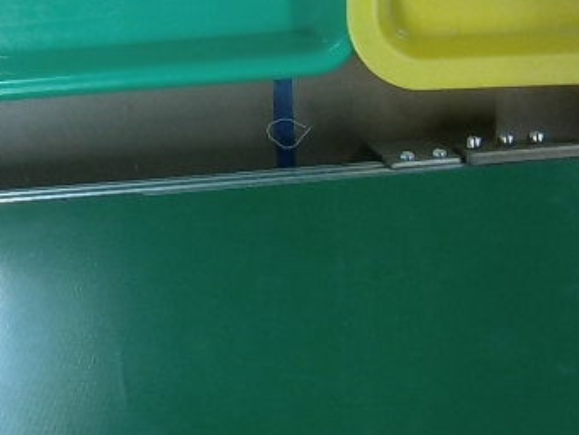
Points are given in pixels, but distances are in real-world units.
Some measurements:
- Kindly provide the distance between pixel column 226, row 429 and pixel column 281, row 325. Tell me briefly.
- roughly 6.2 cm
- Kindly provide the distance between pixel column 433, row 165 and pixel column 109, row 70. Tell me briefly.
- roughly 16.1 cm
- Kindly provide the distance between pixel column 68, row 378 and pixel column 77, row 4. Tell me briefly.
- roughly 18.5 cm
